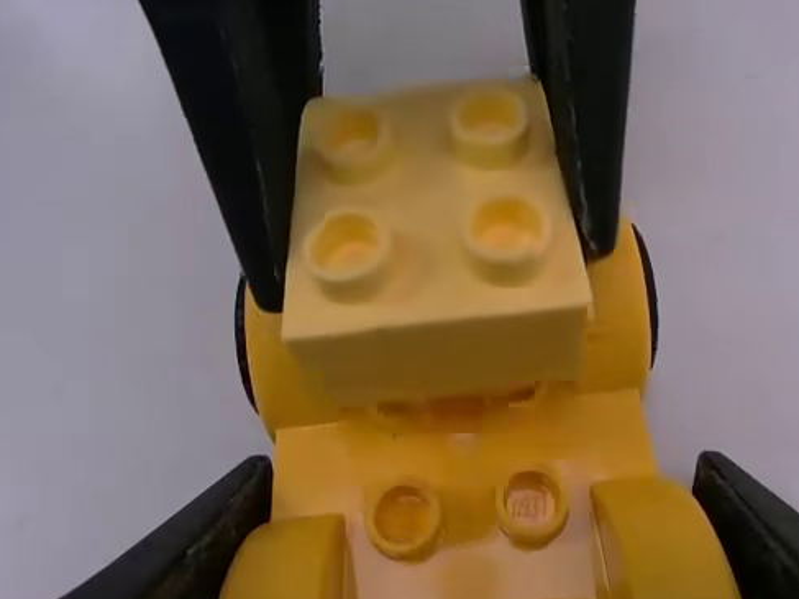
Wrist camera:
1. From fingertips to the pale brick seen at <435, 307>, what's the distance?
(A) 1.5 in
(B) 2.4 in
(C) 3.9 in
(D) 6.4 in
(A)
